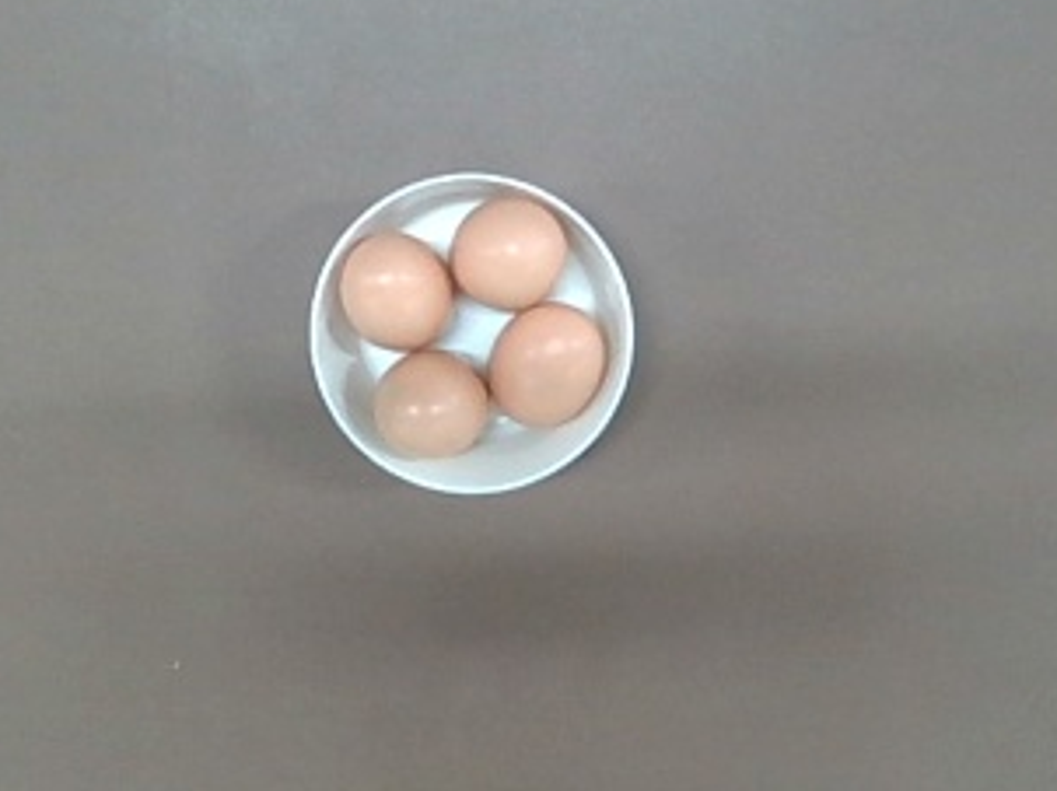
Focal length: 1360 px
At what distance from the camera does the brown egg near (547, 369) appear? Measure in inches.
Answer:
Maybe 19.5 inches.
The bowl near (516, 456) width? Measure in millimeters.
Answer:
It measures about 120 millimeters.
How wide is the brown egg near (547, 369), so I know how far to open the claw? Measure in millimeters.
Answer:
Roughly 41 millimeters.
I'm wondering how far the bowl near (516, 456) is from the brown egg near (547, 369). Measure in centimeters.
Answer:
approx 4.1 centimeters
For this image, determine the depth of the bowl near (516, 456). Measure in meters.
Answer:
It's roughly 0.517 meters from the lens.
